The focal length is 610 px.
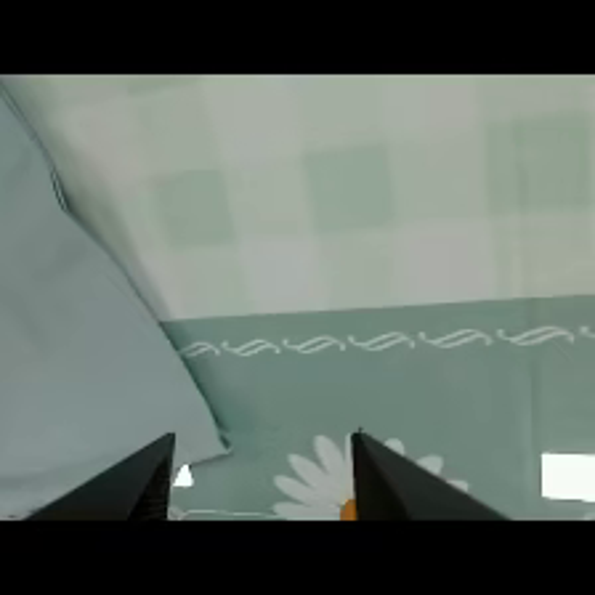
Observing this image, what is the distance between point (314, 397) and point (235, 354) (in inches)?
1.96

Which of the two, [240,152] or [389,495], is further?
[240,152]

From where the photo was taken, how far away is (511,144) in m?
0.258

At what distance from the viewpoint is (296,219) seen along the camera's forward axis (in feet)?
0.973

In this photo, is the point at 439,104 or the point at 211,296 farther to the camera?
the point at 211,296

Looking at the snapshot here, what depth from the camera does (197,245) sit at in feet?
1.042

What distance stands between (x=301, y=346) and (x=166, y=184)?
0.109 m

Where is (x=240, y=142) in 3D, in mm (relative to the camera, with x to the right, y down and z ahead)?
(-8, -90, 290)

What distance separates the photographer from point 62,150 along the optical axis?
1.040 ft

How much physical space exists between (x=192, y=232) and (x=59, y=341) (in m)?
0.118

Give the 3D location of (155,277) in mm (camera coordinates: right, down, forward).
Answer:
(-56, -29, 333)

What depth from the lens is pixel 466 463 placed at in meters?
0.323

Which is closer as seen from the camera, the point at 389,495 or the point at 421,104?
the point at 389,495

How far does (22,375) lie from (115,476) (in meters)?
0.263

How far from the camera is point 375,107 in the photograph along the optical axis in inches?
10.52

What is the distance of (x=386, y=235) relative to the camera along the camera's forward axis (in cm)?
28.7

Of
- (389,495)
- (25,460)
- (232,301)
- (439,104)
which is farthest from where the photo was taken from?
(25,460)

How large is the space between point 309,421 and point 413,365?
68mm

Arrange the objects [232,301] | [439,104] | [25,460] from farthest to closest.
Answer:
[25,460] > [232,301] > [439,104]

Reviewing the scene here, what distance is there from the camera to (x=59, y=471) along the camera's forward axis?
0.418 m

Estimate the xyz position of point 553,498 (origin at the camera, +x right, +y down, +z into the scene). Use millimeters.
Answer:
(153, 86, 316)

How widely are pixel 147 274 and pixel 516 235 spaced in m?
0.187

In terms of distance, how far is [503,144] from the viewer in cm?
25.9
